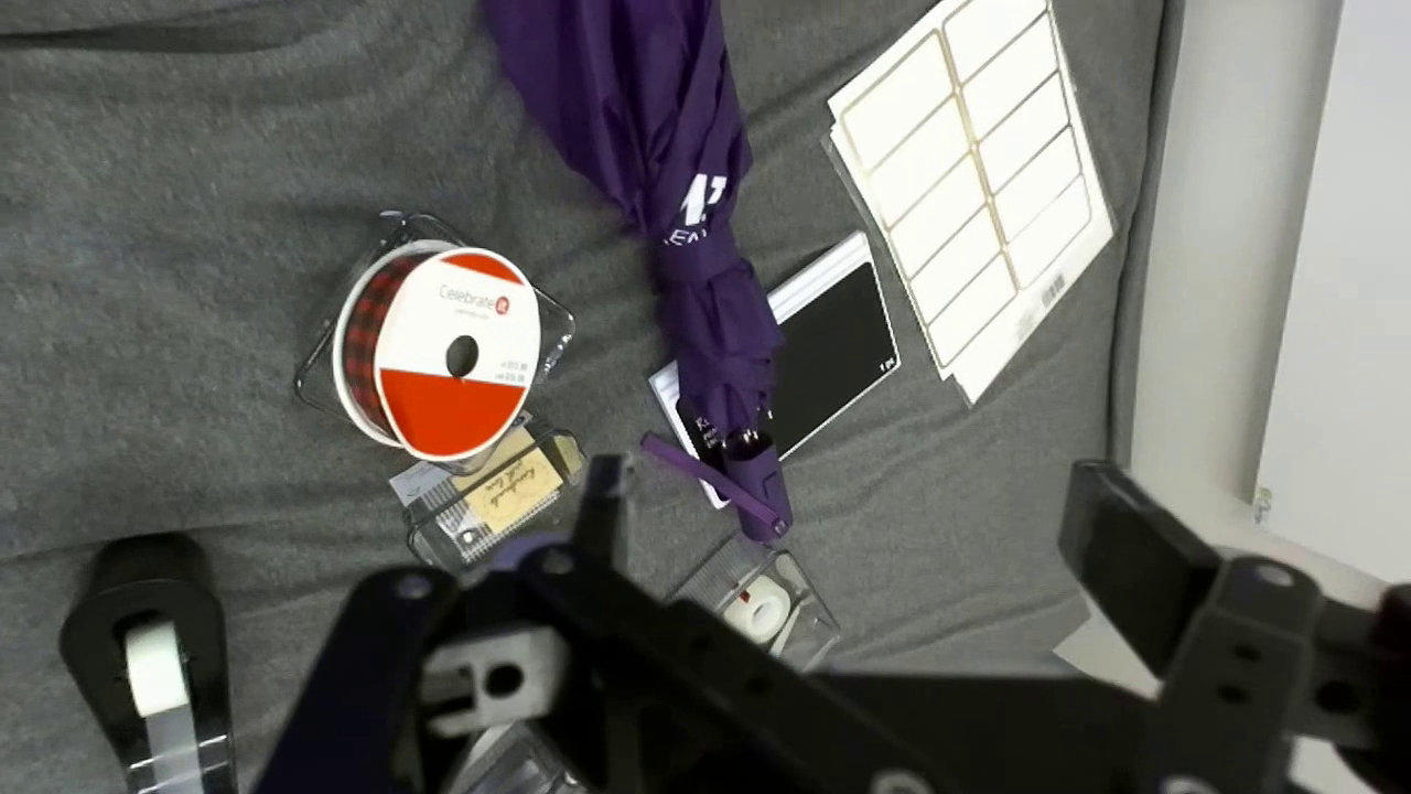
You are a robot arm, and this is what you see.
Along the viewing direction, how far away is the ribbon spool near (x=438, y=318)? Tell me briefly. Roughly 35.0 centimeters.
Along the viewing direction, how far away is the white tape roll near (x=756, y=613)? Tell me briefly. Roughly 64.0 centimeters.
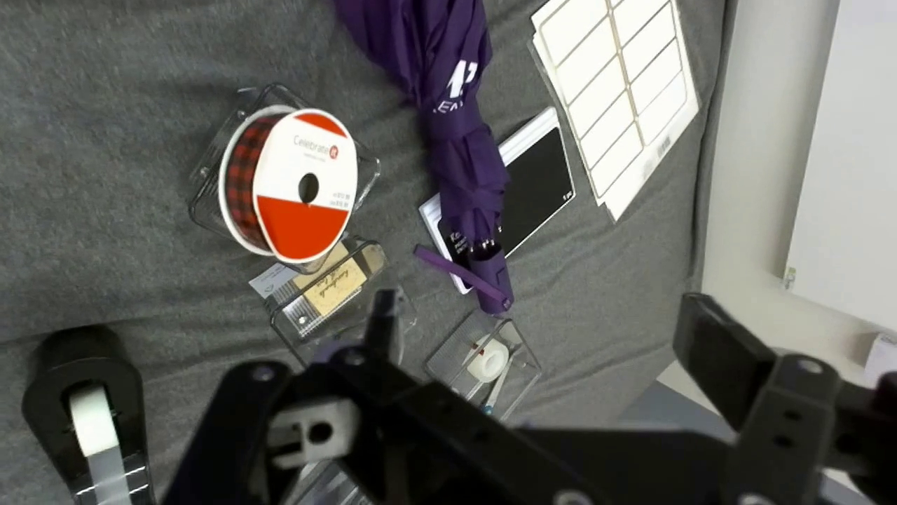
Along the viewing direction, how far away is the ribbon spool near (x=288, y=176)? Tell me briefly. Roughly 31.0 centimeters.
Along the viewing direction, how far away is the white tape roll near (x=487, y=365)? Tell me briefly. Roughly 61.7 centimeters.
